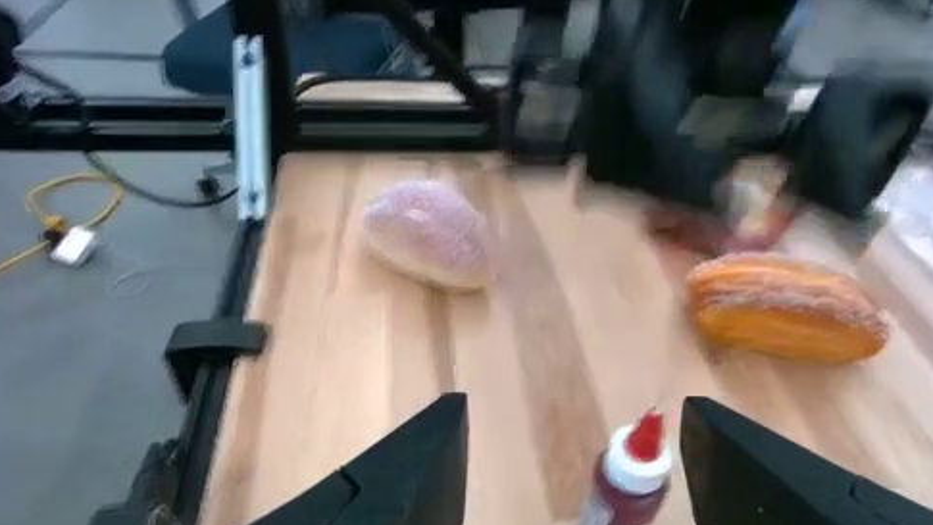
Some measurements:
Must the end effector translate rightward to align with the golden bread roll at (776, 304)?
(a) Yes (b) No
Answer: (a) Yes
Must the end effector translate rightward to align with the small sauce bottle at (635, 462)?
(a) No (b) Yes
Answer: (b) Yes
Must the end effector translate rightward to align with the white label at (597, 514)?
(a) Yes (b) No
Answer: (a) Yes
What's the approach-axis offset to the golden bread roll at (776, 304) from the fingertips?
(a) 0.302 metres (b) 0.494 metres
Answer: (a) 0.302 metres
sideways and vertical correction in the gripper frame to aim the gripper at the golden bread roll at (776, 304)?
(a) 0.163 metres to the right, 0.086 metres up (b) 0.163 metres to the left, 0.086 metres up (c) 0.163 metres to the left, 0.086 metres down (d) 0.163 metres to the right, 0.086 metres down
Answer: (d) 0.163 metres to the right, 0.086 metres down
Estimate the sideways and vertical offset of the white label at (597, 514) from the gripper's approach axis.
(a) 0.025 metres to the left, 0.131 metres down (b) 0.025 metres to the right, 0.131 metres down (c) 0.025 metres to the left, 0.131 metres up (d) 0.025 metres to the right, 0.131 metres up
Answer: (b) 0.025 metres to the right, 0.131 metres down
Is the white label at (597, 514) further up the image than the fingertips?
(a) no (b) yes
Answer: (a) no
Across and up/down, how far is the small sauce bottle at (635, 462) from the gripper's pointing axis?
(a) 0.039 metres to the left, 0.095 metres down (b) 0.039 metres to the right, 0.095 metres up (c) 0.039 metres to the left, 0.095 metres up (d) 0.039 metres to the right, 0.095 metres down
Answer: (d) 0.039 metres to the right, 0.095 metres down
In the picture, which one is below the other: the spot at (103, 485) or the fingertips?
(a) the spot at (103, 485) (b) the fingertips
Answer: (a) the spot at (103, 485)
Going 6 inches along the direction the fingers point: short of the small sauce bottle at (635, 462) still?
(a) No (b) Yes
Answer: (a) No
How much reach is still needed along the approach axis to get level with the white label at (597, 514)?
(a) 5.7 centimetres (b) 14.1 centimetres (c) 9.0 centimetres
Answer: (b) 14.1 centimetres
